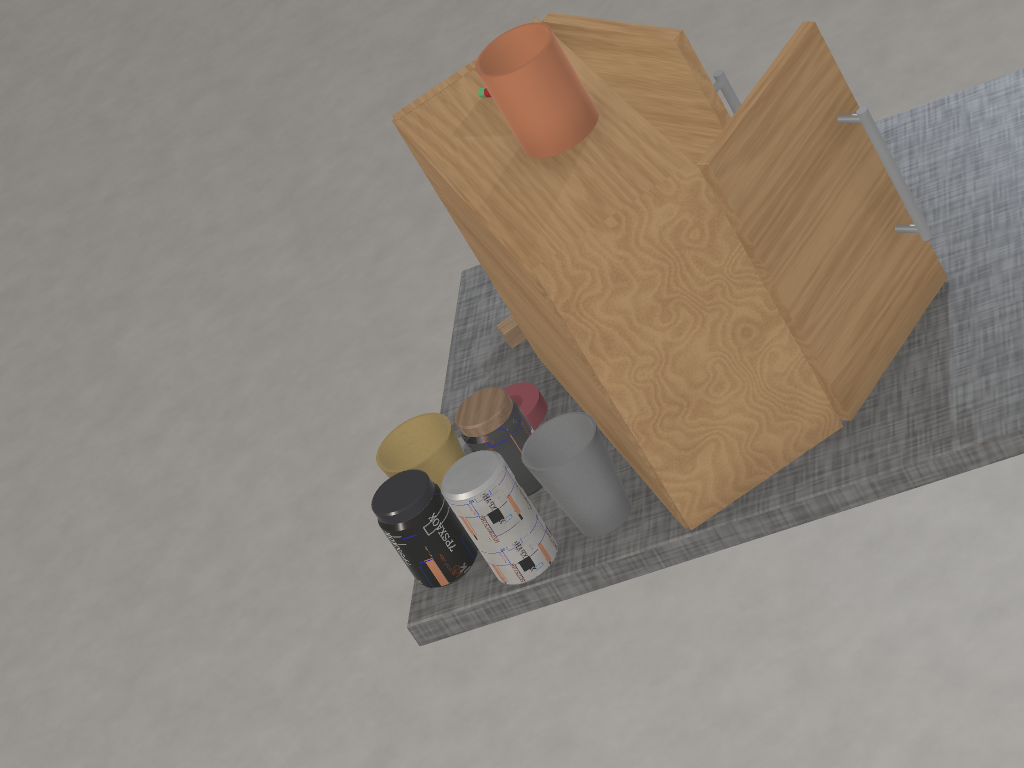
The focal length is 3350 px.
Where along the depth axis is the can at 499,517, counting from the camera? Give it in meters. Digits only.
3.12
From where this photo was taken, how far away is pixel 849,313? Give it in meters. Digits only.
3.11
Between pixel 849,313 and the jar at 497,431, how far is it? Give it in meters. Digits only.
0.37
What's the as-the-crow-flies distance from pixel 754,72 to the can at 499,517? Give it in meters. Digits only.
2.33
